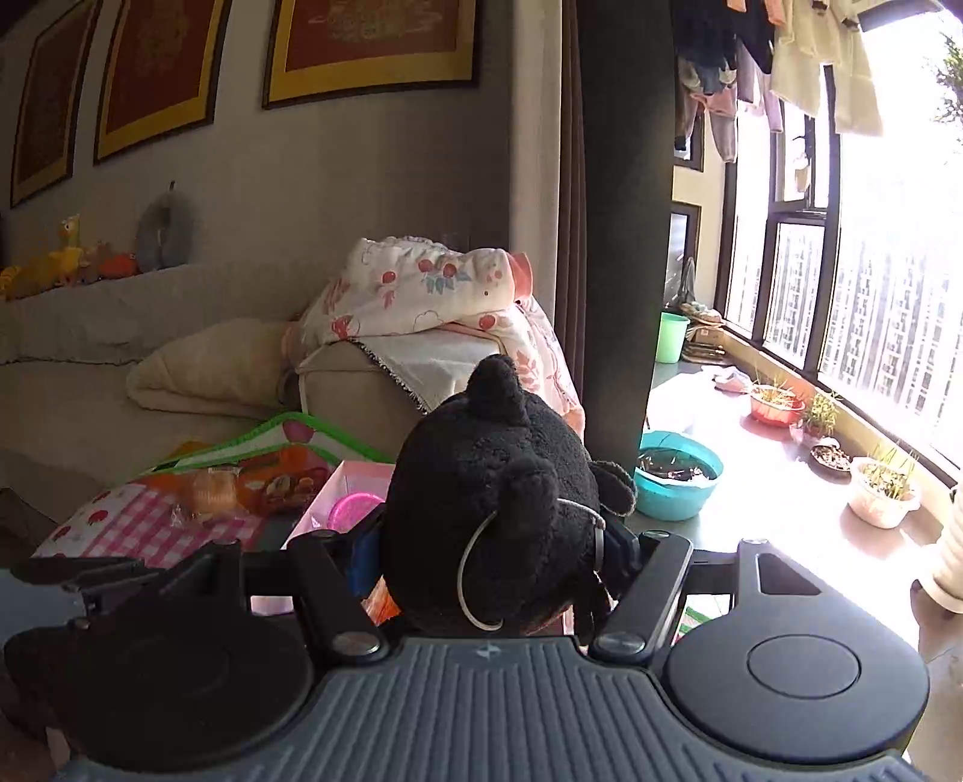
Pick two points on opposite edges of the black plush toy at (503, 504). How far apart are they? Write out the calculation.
Actual span ≈ 5.2 cm
Edge pixels: (393, 476), (595, 528)
Span in the image = √((595 − 393)² + (528 − 476)²) = 209 px
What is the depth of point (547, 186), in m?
0.759
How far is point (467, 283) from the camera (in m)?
0.558
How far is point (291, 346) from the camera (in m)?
0.643
